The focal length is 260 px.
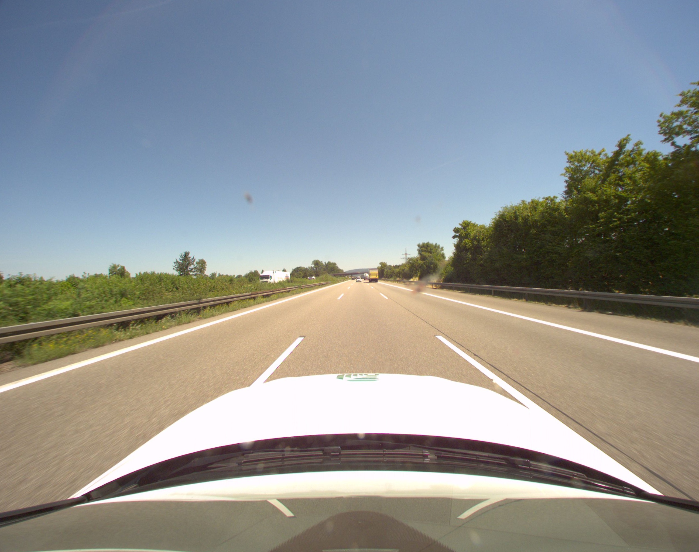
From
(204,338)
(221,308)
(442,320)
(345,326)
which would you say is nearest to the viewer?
(204,338)

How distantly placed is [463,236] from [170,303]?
29602 millimetres

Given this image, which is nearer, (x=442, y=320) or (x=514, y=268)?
(x=442, y=320)

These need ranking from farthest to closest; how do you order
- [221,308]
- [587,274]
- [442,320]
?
[587,274] > [221,308] > [442,320]

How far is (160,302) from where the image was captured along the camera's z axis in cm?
884

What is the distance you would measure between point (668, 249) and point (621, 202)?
3.64 metres

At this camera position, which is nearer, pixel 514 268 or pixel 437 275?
pixel 514 268

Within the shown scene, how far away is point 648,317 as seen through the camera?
8.77 meters

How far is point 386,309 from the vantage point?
40.5 feet

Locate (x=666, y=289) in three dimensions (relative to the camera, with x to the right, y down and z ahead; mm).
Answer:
(12751, 627, 10698)

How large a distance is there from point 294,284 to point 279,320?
17780 mm

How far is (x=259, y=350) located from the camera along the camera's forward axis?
556 centimetres

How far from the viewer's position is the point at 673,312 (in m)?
10.2

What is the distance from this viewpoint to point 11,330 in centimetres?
490

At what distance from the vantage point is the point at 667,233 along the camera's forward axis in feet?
35.4

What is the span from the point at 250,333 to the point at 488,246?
2584 cm

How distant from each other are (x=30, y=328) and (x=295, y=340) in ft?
16.8

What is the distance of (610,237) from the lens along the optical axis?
13040 mm

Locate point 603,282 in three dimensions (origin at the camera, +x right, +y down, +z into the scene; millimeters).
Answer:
(13030, 405, 13678)

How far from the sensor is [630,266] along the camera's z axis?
12.1 meters

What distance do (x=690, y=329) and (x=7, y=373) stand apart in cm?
1485

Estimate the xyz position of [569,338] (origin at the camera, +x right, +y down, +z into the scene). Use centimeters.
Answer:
(508, 149, 618)

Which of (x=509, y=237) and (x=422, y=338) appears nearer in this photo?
(x=422, y=338)
